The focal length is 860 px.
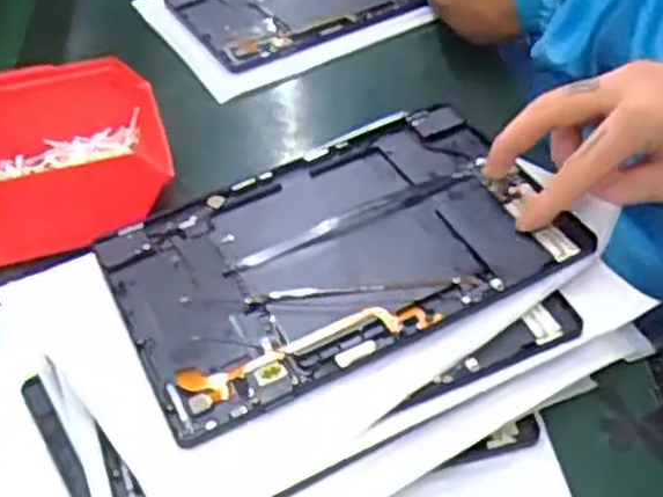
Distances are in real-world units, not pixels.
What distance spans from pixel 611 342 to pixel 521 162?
4.71 inches

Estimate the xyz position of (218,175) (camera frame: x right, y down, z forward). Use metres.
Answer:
(-0.079, -0.051, 0.602)

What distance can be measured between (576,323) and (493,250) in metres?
0.060

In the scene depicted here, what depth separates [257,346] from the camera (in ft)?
1.411

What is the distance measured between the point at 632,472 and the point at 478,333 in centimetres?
9.6

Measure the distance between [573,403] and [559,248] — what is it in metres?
0.083

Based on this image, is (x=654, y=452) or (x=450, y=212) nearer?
(x=654, y=452)

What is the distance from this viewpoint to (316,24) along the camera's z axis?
72.9 centimetres

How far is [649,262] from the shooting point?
727 mm

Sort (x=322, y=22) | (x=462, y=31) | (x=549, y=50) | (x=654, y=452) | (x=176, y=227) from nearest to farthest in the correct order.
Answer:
1. (x=654, y=452)
2. (x=176, y=227)
3. (x=549, y=50)
4. (x=462, y=31)
5. (x=322, y=22)

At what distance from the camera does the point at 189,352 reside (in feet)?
1.413

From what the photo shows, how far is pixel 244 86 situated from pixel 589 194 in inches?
12.35

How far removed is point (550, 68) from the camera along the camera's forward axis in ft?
1.921

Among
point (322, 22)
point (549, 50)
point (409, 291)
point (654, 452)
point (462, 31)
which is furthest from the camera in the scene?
point (322, 22)

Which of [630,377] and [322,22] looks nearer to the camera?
[630,377]

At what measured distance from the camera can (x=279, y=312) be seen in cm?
44.4

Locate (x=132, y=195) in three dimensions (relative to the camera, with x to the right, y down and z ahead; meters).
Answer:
(-0.119, -0.032, 0.519)

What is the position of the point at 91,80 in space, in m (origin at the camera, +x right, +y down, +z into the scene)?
(-0.163, -0.114, 0.593)

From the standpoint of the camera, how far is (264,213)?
49.5cm

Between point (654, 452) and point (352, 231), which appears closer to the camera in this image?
point (654, 452)

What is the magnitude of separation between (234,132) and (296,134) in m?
0.046

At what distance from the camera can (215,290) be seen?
46.1 centimetres

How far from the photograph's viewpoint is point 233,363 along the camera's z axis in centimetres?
42.4
